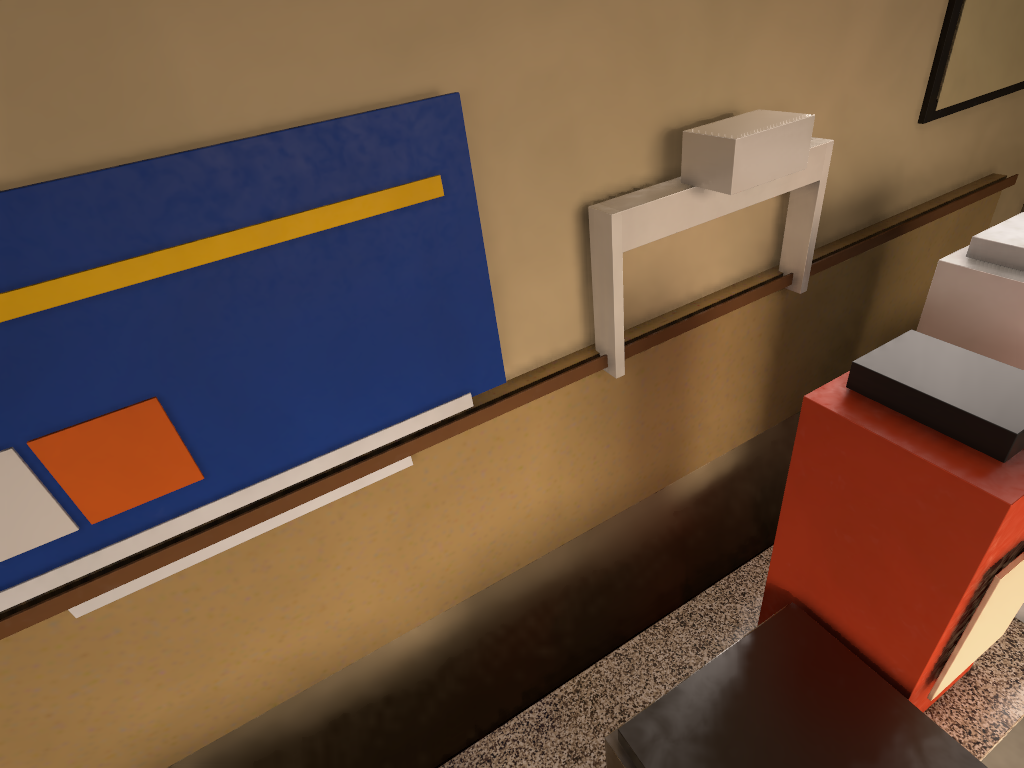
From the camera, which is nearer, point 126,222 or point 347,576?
point 126,222

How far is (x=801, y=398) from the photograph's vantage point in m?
2.219

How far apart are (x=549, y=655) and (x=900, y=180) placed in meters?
2.166

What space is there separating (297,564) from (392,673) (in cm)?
67.3

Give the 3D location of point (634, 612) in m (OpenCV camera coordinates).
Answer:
(0.525, 0.979, 2.435)

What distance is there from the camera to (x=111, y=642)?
3.992ft

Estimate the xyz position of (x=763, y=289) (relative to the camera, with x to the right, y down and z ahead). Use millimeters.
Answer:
(766, -288, 1732)

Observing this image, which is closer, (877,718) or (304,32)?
(304,32)

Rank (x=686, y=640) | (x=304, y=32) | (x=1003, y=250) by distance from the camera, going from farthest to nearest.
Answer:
(x=686, y=640), (x=1003, y=250), (x=304, y=32)

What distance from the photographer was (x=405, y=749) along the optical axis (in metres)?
2.040

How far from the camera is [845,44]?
5.125 ft

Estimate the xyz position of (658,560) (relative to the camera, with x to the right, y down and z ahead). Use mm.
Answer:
(602, 725, 2336)

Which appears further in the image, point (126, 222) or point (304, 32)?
point (304, 32)

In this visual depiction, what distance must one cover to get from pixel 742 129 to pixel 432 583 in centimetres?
141.4

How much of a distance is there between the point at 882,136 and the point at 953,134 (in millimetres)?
432

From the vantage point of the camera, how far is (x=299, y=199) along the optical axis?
3.236 ft

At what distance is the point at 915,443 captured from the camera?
3.143 feet

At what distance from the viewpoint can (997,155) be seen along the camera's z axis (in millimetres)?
2227

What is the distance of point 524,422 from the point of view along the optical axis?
1.532m

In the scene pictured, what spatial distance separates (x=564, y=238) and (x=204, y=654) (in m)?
1.318

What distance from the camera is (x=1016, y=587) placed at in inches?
41.15

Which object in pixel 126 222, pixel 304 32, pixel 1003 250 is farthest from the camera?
pixel 1003 250

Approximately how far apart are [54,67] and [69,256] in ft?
0.873
